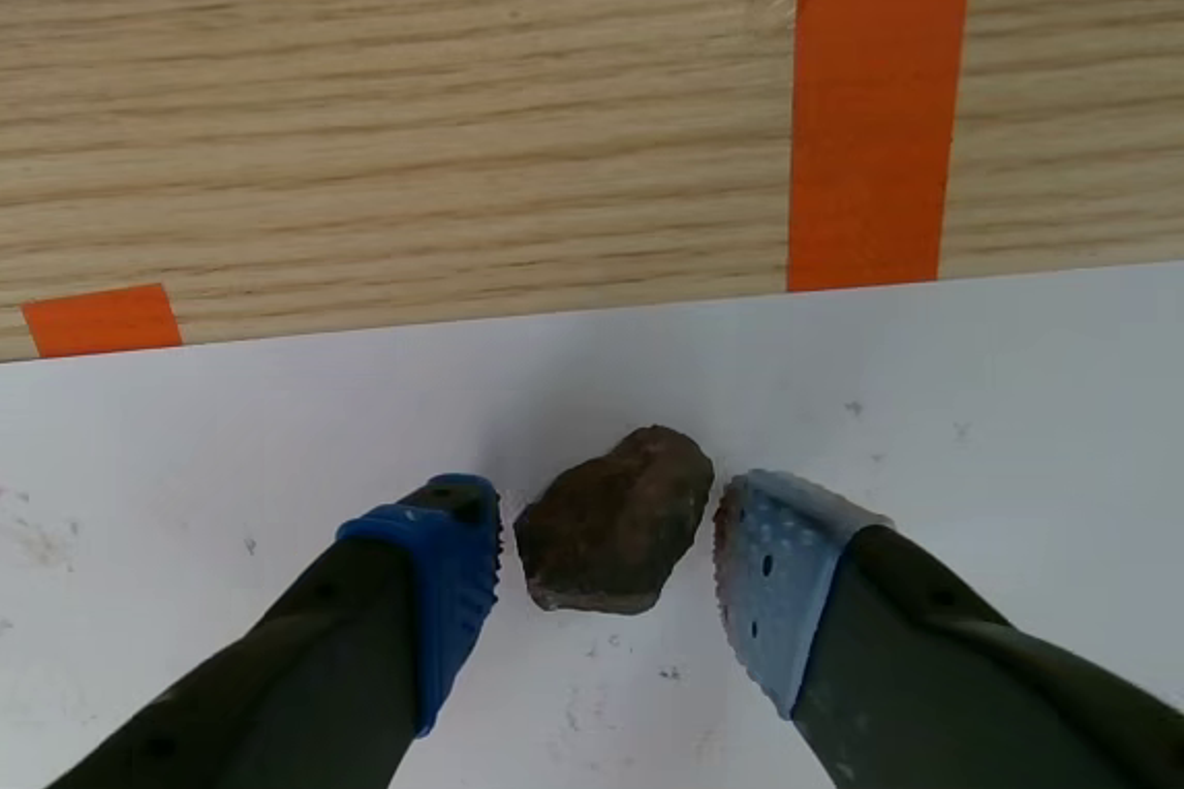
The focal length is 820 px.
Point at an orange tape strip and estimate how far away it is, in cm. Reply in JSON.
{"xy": [868, 139], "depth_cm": 10.1}
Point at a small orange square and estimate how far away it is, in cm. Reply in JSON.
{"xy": [100, 319], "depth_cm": 10.9}
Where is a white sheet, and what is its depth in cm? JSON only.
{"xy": [139, 492], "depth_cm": 11.8}
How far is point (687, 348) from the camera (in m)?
0.111
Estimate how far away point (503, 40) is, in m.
0.097
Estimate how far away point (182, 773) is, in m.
0.073
